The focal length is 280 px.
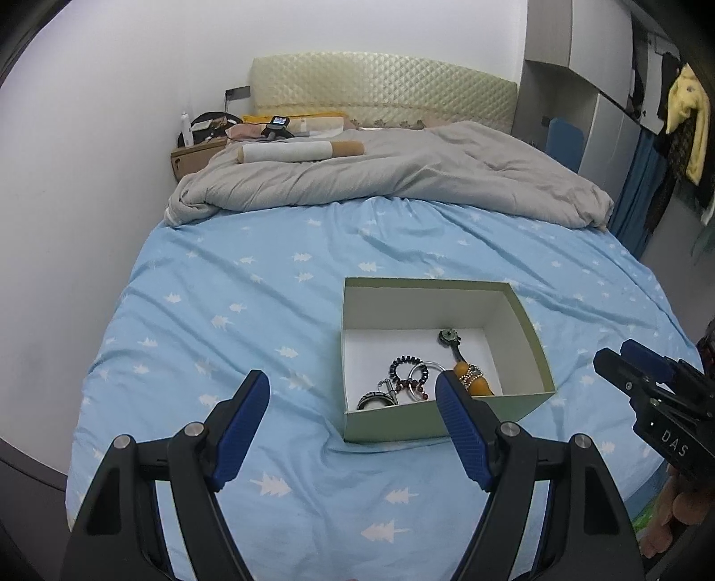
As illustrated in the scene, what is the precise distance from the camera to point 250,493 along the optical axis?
0.811 ft

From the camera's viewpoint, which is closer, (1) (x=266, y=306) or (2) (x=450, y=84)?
(1) (x=266, y=306)

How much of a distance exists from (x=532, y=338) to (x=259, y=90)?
6.007 feet

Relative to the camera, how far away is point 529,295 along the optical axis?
47.7 cm

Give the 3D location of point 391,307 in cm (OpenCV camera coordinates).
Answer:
(5.7, 1.0, 38.5)

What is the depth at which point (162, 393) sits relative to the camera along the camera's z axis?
1.062 feet

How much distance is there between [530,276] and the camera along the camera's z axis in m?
0.53

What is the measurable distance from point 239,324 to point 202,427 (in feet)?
1.22

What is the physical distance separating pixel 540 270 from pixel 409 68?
1.50m

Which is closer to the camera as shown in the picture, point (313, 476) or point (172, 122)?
point (313, 476)

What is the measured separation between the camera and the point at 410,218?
651 mm

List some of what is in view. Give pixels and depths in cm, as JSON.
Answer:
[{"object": "grey duvet", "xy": [401, 174], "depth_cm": 69.1}]

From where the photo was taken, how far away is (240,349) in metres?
0.39

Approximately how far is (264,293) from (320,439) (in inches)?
10.64

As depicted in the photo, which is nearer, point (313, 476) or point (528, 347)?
point (313, 476)

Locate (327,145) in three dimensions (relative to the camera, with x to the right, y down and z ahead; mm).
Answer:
(-81, -519, 822)

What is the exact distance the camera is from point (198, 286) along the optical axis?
479 millimetres

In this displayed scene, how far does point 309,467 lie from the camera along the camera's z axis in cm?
27.5
